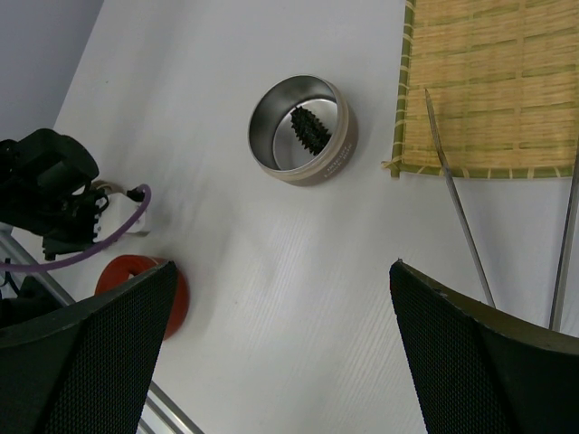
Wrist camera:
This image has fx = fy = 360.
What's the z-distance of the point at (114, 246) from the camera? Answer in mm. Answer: 564 millimetres
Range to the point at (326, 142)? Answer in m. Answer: 0.386 metres
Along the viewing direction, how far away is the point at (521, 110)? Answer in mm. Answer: 310 millimetres
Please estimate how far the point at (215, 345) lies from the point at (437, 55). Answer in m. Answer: 0.407 metres
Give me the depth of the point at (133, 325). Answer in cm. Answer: 10.7 centimetres
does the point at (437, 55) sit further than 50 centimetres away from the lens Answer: nope
